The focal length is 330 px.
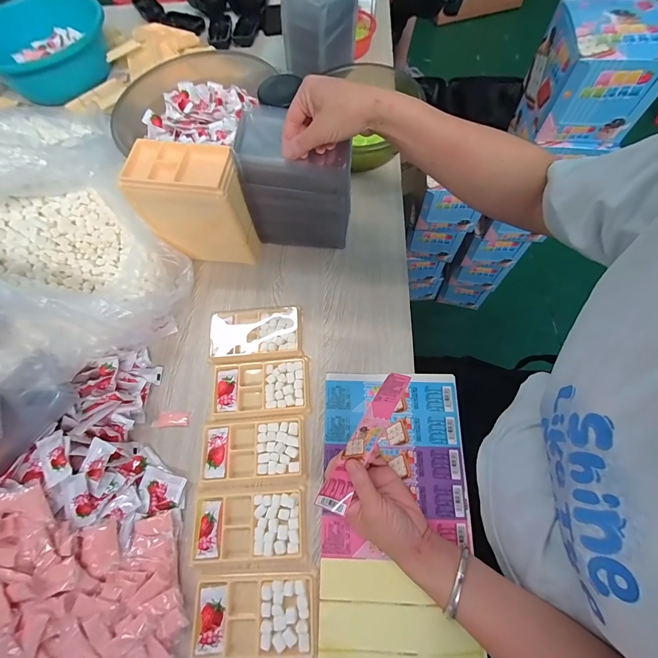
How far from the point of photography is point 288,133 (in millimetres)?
394

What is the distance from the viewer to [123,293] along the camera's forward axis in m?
0.479

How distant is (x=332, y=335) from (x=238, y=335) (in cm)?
13.8

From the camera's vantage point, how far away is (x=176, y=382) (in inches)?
18.82

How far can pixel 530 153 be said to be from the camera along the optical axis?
13.43 inches

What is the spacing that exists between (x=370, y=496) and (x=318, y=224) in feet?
1.201

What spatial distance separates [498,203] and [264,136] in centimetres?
31.1

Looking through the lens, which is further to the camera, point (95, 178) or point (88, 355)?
point (95, 178)

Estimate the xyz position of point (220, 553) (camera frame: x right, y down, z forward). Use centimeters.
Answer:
(-12.2, 25.4, 37.7)

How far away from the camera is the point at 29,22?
78.3 cm

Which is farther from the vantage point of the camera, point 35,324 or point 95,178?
point 95,178

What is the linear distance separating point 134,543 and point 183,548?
0.179ft

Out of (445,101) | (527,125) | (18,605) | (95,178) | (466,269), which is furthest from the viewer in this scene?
(445,101)

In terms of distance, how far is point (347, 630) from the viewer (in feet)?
1.146

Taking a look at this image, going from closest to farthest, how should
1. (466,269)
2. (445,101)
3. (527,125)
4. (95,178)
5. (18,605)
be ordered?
(18,605) < (95,178) < (527,125) < (466,269) < (445,101)

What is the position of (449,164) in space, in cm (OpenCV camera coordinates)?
(13.1, -17.9, 36.3)

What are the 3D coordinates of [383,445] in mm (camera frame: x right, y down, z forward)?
(69, 148, 422)

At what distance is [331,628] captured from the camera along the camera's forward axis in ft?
1.151

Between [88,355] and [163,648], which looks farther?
[88,355]

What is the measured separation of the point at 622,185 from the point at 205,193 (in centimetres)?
40.9

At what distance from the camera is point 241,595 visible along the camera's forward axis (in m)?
0.363

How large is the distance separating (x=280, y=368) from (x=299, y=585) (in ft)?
0.815

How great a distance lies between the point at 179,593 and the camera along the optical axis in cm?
36.1
